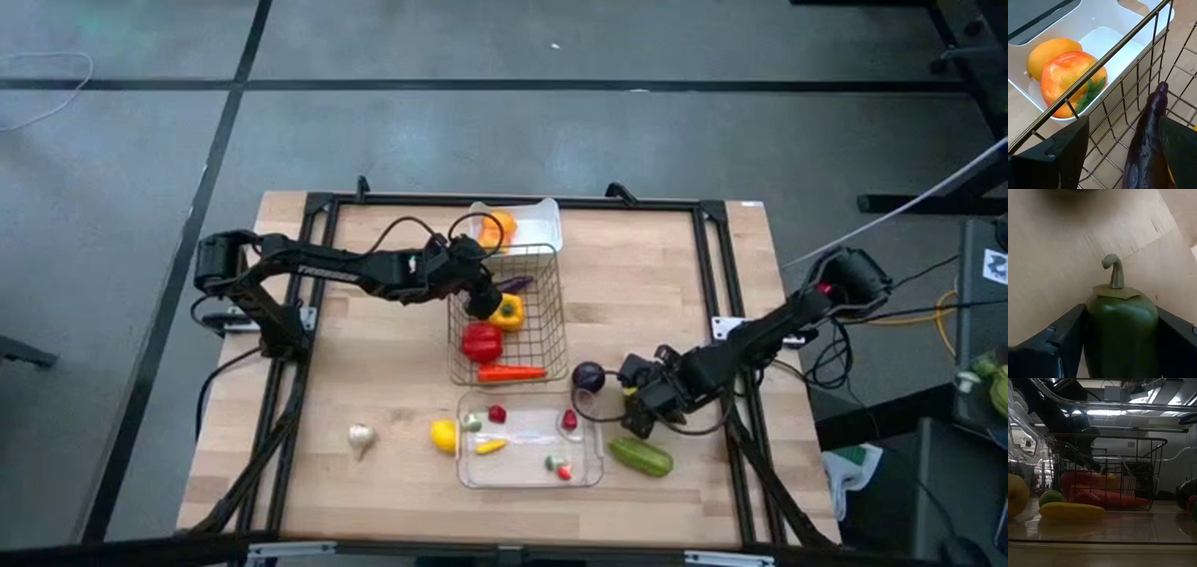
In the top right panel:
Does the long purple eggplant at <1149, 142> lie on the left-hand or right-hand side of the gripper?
From the hand's current position, the long purple eggplant at <1149, 142> is to the right.
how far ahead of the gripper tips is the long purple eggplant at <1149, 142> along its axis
Along the gripper's pointing direction, the long purple eggplant at <1149, 142> lies ahead of the fingertips by 34 mm.
